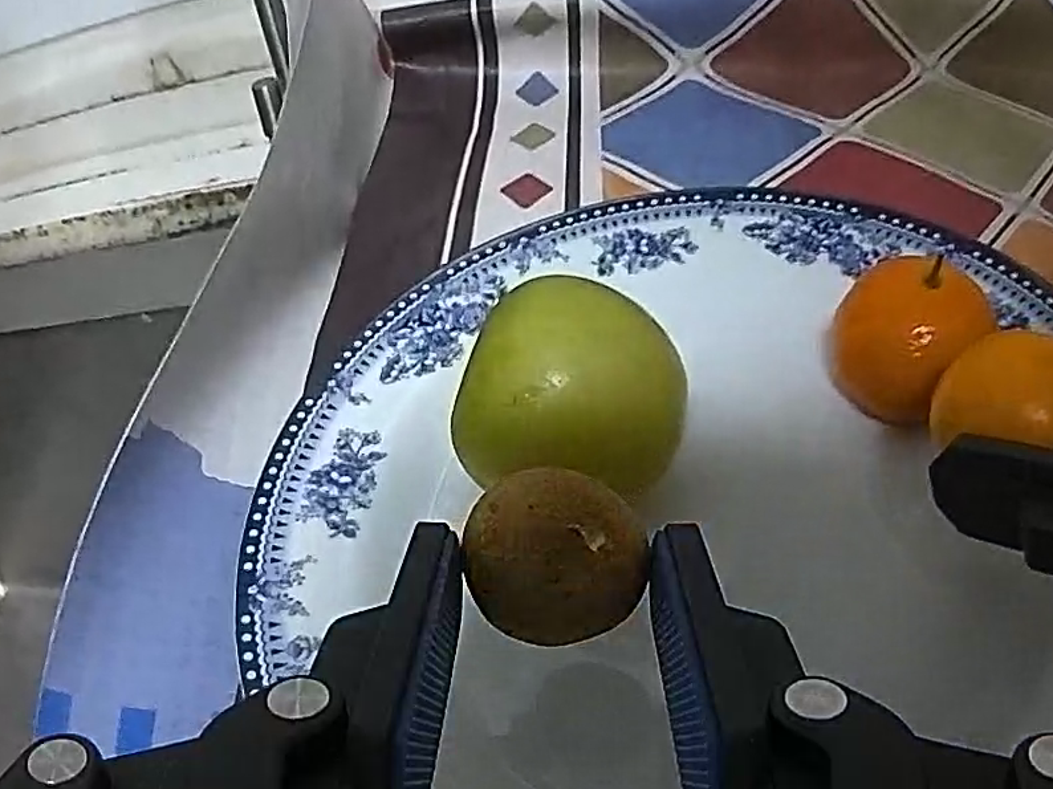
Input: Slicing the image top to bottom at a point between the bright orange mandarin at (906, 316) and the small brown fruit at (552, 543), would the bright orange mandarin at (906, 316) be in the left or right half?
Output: right
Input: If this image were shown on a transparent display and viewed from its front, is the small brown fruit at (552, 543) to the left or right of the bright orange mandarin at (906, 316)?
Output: left
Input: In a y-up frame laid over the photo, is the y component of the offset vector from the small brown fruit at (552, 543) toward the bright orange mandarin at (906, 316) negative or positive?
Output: positive
